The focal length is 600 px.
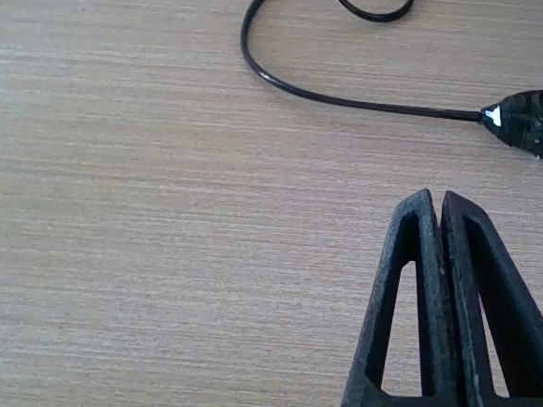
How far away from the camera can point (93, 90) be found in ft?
1.04

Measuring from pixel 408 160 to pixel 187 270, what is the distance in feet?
0.35

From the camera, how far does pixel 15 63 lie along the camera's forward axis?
13.14 inches

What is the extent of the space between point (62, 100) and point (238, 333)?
0.503 feet

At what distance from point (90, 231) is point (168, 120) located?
65 millimetres

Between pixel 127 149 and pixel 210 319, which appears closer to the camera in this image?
pixel 210 319

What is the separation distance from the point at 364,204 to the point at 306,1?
135 millimetres

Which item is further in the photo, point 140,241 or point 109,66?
point 109,66

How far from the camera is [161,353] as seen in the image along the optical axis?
236 millimetres

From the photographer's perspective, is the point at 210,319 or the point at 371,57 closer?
the point at 210,319

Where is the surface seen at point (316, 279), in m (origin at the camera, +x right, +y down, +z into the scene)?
(0.019, 0.031, 0.243)

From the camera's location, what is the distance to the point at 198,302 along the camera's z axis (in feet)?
0.80

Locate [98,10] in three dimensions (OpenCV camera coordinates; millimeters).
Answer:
(-89, -102, 349)

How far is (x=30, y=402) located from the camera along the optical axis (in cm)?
23.3

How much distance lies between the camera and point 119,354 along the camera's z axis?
23.8 centimetres

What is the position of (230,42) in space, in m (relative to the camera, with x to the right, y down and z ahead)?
(-0.019, -0.082, 0.325)

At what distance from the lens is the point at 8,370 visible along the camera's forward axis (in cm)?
24.1

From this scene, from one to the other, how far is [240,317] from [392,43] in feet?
0.54

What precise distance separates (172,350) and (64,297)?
0.167ft

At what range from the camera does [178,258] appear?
0.844ft

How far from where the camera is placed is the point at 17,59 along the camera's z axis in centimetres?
33.5
